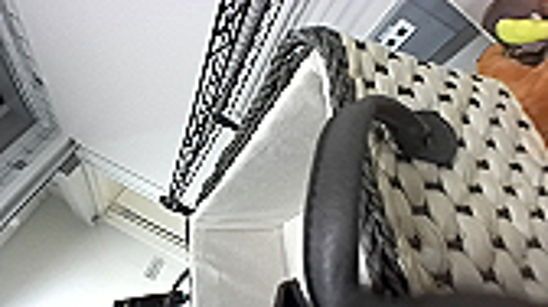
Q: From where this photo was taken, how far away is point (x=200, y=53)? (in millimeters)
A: around 722 millimeters
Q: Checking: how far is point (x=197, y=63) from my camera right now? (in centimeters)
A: around 74.8 centimeters
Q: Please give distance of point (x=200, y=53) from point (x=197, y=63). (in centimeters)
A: around 3.4 centimeters
